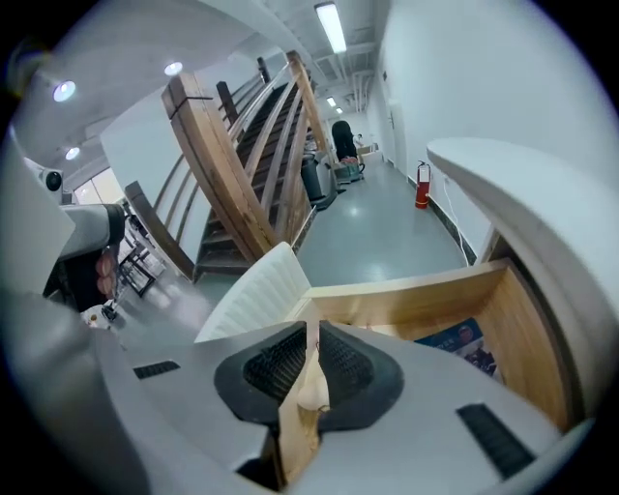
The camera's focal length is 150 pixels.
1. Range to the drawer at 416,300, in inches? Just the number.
6.1
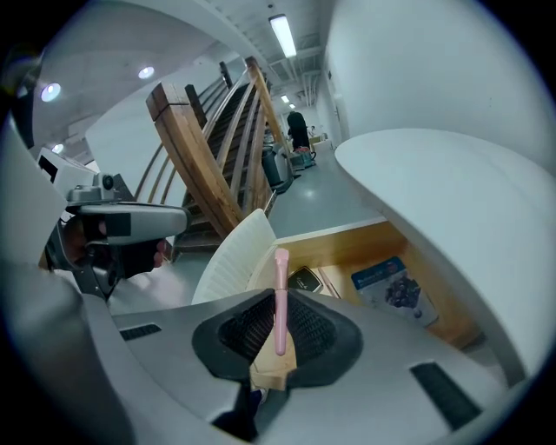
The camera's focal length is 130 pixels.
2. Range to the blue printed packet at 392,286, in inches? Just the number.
7.6
